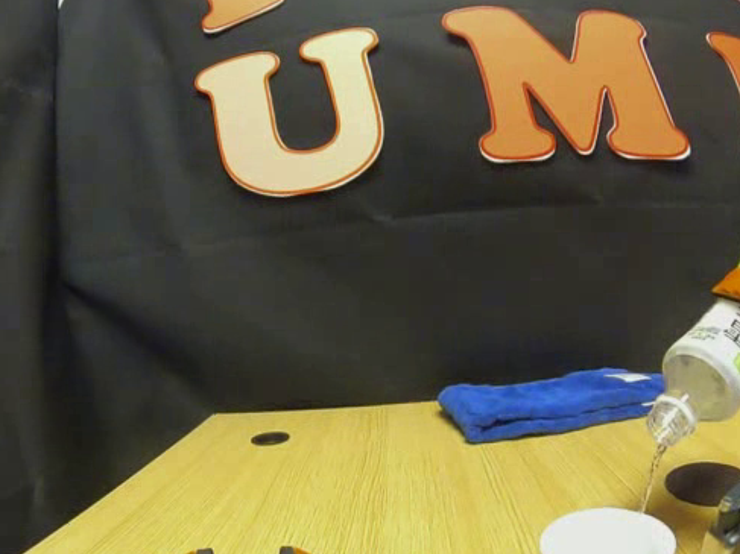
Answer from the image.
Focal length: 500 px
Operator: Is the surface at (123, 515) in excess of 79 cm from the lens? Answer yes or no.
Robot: No.
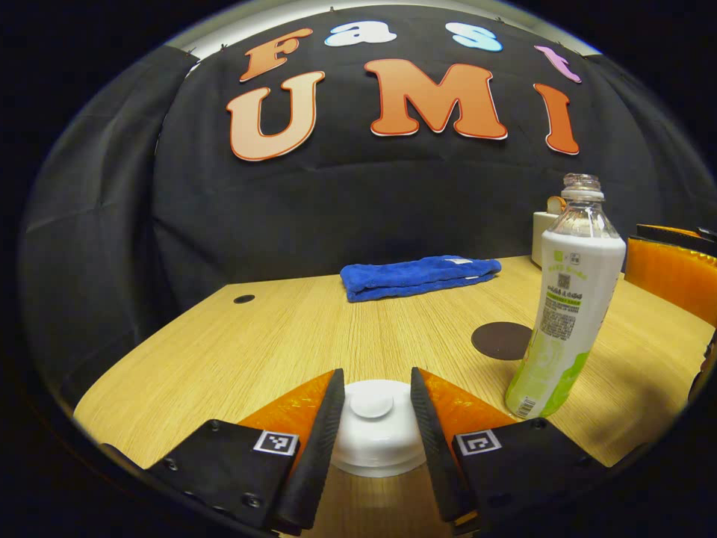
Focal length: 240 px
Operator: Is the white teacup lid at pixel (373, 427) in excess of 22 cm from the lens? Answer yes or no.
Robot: No.
